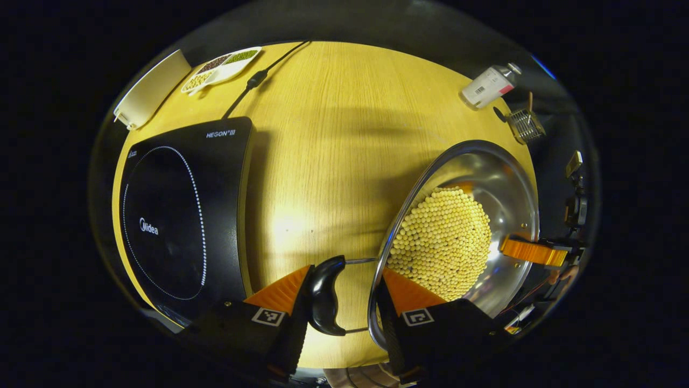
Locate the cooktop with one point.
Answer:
(183, 215)

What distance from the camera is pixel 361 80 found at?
200 mm

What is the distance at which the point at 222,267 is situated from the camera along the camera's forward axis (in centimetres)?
10.5

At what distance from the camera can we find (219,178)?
0.11 metres

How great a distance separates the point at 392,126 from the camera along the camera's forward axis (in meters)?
0.19

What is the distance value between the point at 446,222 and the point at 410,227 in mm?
51

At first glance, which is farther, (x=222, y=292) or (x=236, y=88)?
(x=236, y=88)

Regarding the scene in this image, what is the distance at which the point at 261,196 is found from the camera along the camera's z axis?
0.16 metres

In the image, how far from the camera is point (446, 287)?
0.537 ft

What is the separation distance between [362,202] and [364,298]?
0.12 meters

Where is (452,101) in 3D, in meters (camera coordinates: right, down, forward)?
(0.194, -0.197, 0.220)

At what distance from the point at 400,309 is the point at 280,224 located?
137 millimetres

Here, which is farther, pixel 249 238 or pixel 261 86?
pixel 261 86

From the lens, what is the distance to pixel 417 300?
0.08 metres

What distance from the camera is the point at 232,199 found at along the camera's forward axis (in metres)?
0.11

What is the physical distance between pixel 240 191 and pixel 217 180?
0.03 metres

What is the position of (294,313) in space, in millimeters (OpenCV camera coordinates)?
(-28, 73, 71)
